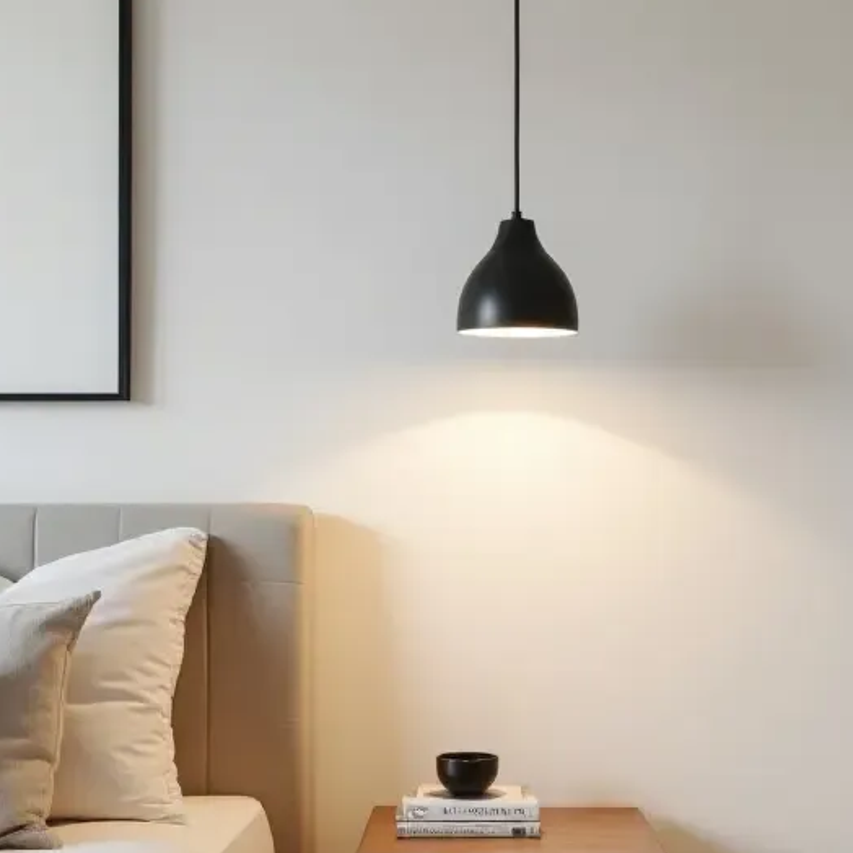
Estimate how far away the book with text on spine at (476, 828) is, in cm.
243.9
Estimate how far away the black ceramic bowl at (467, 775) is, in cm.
250.0
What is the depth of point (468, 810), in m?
2.443
